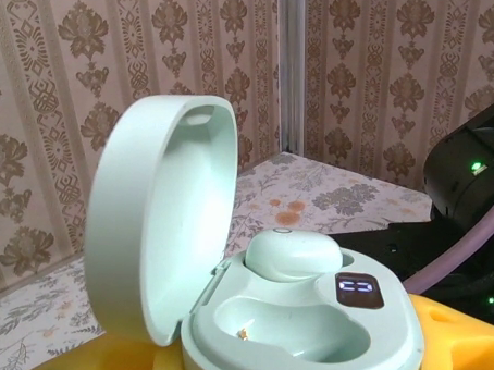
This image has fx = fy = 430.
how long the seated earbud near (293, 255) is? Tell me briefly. Somewhere around 2.1 cm.
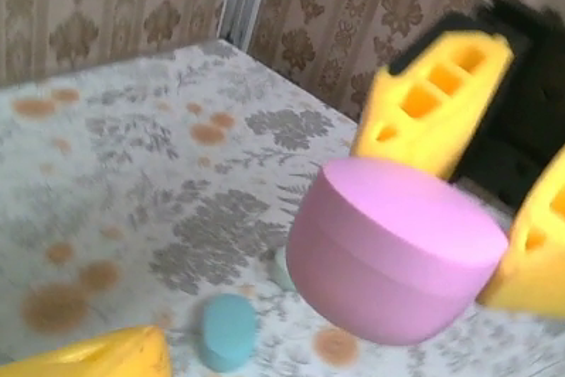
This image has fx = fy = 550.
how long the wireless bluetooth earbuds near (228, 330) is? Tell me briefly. Somewhere around 5.9 cm.
